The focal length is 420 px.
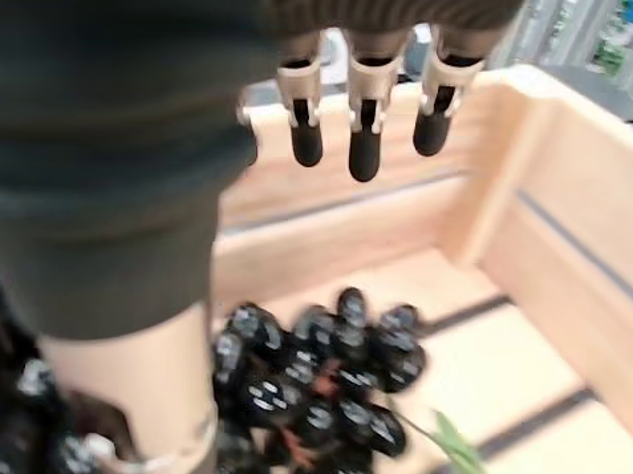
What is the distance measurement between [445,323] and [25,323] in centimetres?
25.6

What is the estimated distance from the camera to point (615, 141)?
215mm

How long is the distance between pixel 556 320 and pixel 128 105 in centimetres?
28.8

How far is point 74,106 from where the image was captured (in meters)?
0.048

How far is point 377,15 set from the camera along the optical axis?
0.226ft

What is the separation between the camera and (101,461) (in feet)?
0.268

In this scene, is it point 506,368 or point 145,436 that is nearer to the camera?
point 145,436

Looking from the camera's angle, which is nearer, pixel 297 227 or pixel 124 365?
pixel 124 365

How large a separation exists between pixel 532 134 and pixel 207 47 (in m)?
0.242

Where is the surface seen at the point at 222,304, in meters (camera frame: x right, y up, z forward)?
(-0.060, -0.043, 0.263)

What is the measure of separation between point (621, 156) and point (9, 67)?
0.248 m

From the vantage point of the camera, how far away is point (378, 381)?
0.213 metres

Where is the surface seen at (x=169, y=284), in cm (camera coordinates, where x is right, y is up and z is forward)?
(-2.4, -0.8, 6.7)

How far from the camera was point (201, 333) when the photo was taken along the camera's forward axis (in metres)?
0.078

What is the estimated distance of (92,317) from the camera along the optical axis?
0.211ft

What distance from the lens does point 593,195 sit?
229 millimetres

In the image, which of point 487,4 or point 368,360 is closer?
point 487,4
